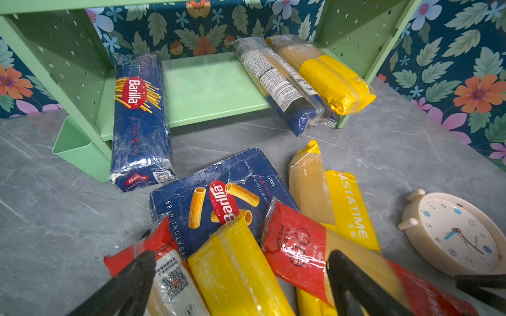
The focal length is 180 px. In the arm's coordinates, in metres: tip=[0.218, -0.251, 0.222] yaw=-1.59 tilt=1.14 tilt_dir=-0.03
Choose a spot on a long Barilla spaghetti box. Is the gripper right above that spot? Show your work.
Long Barilla spaghetti box: pixel (141, 165)
Where the gripper would land: (237, 288)
Gap right in the picture ≈ -0.107 m
Gap up in the picture ≈ 0.098 m
Picture right, in the arm's axes = (cos(yaw), sin(yaw)) = (cos(-1.59), sin(-1.59)) = (-0.019, -1.000)
Picture up, in the arm's axes = (-sin(yaw), cos(yaw)) = (1.000, -0.019)
Move = gap right × picture right + gap up × picture up = -0.107 × (-0.019, -1.000) + 0.098 × (1.000, -0.019) = (0.100, 0.105) m
Goal = tip + move = (0.218, -0.251) + (0.100, 0.105) = (0.318, -0.146) m
Distance to move = √(0.100² + 0.105²) = 0.145 m
Lined up (within 0.02 m)? 0.145 ≥ 0.02, so no
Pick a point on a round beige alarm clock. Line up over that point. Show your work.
Round beige alarm clock: pixel (452, 234)
Where the gripper would land: (237, 288)
Gap right in the picture ≈ 0.347 m
Gap up in the picture ≈ 0.069 m
Picture right, in the arm's axes = (cos(yaw), sin(yaw)) = (cos(-1.59), sin(-1.59)) = (-0.019, -1.000)
Picture up, in the arm's axes = (-sin(yaw), cos(yaw)) = (1.000, -0.019)
Move = gap right × picture right + gap up × picture up = 0.347 × (-0.019, -1.000) + 0.069 × (1.000, -0.019) = (0.062, -0.348) m
Goal = tip + move = (0.218, -0.251) + (0.062, -0.348) = (0.280, -0.599) m
Distance to move = √(0.062² + (-0.348)²) = 0.353 m
Already lined up (within 0.02 m)? 0.353 ≥ 0.02, so no
